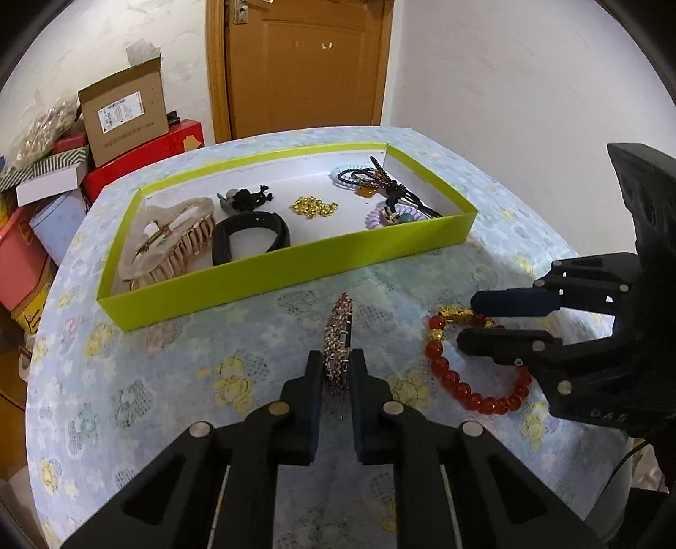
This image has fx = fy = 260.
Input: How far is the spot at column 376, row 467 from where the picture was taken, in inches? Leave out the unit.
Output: 3.8
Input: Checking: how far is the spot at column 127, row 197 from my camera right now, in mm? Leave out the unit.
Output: 247
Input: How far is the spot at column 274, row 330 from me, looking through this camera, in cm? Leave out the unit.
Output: 14.1
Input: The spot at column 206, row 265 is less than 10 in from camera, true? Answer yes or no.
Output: Yes
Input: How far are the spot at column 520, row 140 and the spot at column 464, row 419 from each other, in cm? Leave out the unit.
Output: 125.6
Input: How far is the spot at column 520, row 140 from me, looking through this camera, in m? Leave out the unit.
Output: 0.791
